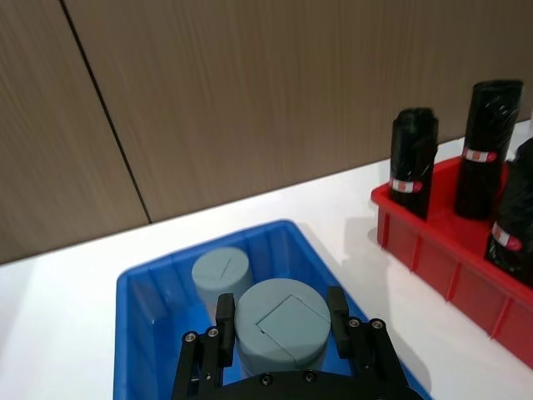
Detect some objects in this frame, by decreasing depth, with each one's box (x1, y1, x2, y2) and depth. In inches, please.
black wrapped cylinder: [455, 80, 523, 219], 13.1 in
blue plastic bin: [113, 221, 351, 400], 12.6 in
black wrapped cylinder: [390, 108, 438, 219], 11.9 in
red plastic bin: [371, 158, 533, 368], 11.3 in
black wrapped cylinder: [486, 139, 533, 286], 9.8 in

